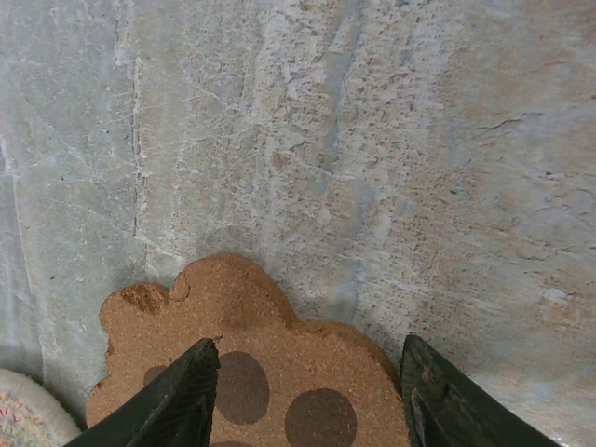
Self-check: in my camera frame, up or down to aim at the paw coaster at <301, 384>?
[A] up [B] down
=> B
Work out how far the paw coaster at <301, 384> is from the camera's viewpoint.
[A] 6 cm [B] 10 cm
=> B
